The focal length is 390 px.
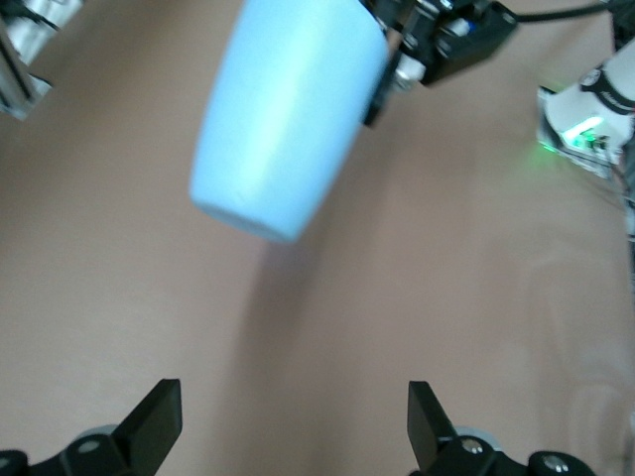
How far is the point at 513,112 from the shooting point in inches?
34.45

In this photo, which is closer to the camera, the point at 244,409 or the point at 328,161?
the point at 328,161

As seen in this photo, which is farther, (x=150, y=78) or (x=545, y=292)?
(x=545, y=292)

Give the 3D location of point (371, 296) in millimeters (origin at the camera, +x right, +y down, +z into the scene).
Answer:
(84, 89, 635)

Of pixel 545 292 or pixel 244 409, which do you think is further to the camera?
pixel 545 292

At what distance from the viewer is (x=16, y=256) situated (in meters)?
0.51

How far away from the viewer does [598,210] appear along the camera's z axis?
0.84 metres

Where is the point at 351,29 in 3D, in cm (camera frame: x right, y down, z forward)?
(1.5, -10.5, 18.8)

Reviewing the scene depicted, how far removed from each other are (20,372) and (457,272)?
2.170 ft

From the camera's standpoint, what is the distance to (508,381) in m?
0.64

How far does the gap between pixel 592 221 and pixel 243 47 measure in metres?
0.90

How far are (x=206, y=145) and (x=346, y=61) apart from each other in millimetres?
80

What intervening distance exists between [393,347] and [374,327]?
0.04 metres

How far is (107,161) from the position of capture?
1.890ft

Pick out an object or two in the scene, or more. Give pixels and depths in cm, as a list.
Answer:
- cup (283, 115): 17.9 cm

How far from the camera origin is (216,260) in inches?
22.85

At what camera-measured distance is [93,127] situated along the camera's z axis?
0.59m

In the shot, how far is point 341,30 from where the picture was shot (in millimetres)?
184
